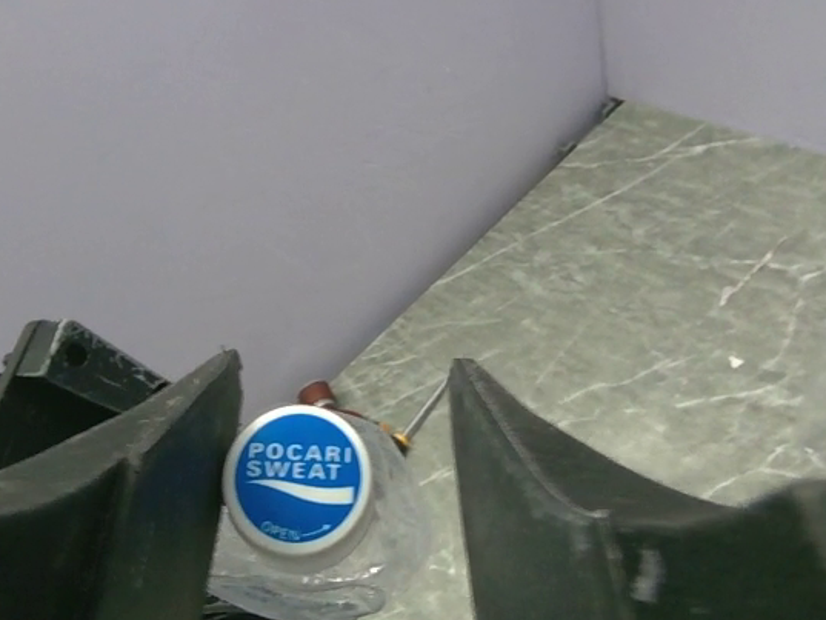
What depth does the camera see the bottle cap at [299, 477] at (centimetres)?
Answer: 12.9
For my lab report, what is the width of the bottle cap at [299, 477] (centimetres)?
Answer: 2.9
